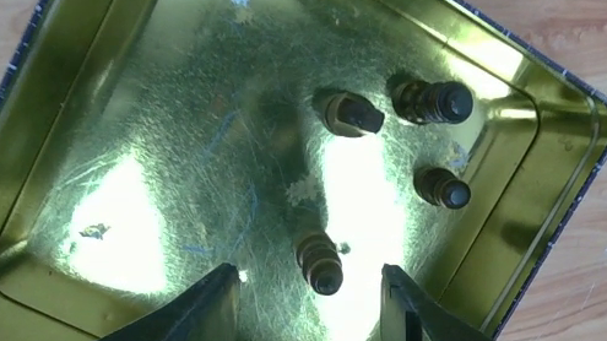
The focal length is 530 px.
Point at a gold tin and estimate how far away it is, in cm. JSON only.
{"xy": [160, 166], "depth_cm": 20.2}
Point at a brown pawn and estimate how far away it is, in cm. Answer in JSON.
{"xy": [440, 188], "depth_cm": 19.4}
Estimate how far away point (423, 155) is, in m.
0.21
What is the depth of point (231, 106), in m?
0.20
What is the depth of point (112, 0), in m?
0.19
